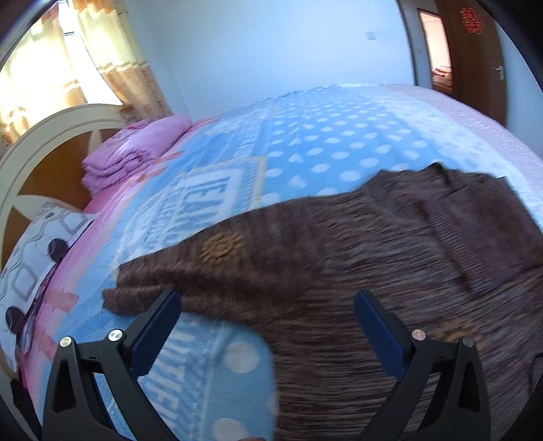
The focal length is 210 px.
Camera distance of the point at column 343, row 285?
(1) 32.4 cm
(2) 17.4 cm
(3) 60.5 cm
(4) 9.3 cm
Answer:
2
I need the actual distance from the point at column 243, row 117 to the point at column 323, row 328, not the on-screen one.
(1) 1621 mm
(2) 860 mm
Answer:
2
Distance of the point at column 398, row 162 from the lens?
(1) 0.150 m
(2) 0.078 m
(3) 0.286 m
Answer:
3
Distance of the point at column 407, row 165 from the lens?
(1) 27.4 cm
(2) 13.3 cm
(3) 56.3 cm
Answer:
1
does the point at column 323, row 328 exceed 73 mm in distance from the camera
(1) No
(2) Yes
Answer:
2
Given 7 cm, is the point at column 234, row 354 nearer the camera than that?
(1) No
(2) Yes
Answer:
1
